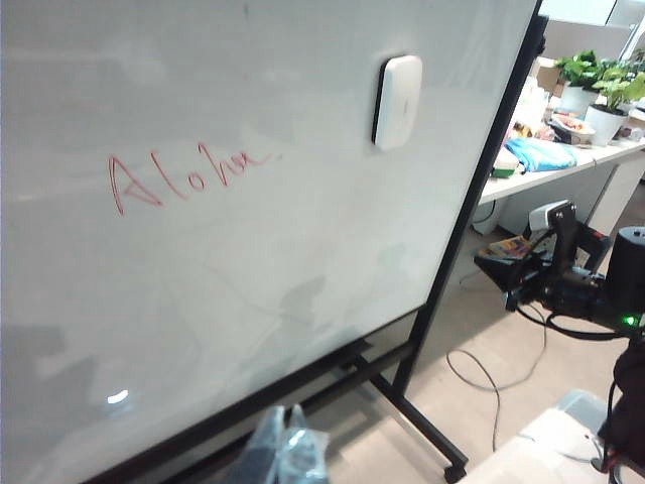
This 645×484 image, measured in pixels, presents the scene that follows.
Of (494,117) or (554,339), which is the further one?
(554,339)

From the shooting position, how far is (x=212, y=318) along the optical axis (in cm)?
66.7

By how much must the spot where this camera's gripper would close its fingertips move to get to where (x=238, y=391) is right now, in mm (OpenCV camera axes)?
(-155, 226, 719)

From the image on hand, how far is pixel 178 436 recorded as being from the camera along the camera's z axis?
0.765 m

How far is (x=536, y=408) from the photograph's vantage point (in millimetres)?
1700

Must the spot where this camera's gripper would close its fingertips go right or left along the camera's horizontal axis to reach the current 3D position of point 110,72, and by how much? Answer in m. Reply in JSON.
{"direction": "left", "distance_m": 0.188}

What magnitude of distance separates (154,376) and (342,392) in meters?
0.562

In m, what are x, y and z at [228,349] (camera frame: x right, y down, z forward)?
(-0.164, 0.170, 0.731)

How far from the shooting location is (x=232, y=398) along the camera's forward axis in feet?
2.668

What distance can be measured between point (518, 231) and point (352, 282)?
7.412 feet

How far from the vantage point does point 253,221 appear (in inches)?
24.32

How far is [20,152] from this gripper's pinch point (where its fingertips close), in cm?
41.7

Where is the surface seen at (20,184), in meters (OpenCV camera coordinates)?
(-0.278, -0.053, 0.412)

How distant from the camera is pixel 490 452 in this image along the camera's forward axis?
59.12 inches

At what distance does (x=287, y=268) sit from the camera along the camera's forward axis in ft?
2.366

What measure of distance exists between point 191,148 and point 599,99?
6.716ft

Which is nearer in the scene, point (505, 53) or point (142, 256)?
point (142, 256)

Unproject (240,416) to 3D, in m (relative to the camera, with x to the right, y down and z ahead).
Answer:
(-0.163, 0.312, 0.823)

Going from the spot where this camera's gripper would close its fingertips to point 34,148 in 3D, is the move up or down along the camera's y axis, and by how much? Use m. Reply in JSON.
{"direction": "up", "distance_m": 0.121}

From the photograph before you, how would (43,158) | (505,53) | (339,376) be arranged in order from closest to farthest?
(43,158)
(505,53)
(339,376)

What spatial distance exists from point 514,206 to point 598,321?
2.466m

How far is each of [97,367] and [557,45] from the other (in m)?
2.565

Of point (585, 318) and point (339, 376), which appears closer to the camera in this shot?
point (585, 318)

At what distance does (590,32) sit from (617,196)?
852 mm

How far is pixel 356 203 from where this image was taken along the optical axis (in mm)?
747

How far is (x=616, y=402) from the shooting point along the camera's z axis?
1.683ft

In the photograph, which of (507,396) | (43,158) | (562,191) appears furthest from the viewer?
(562,191)
